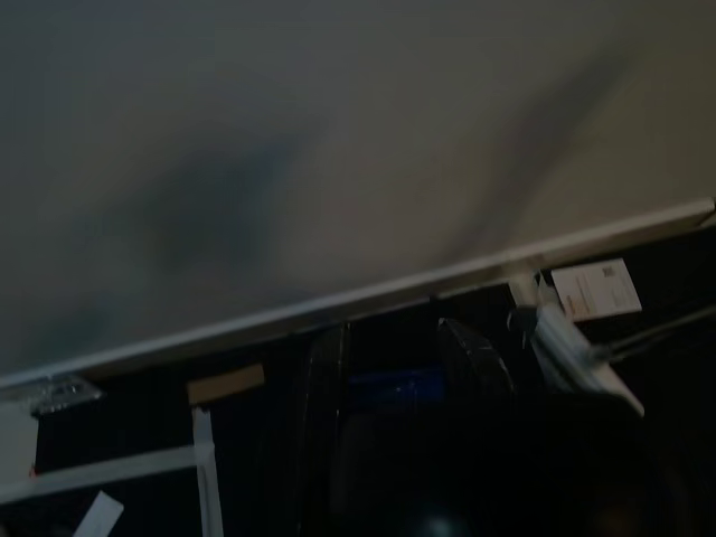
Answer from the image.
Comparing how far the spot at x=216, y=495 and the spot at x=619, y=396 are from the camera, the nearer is the spot at x=619, y=396.
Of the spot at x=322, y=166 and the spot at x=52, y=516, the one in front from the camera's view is the spot at x=322, y=166.
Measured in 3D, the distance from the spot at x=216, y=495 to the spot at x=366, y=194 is 471 mm.
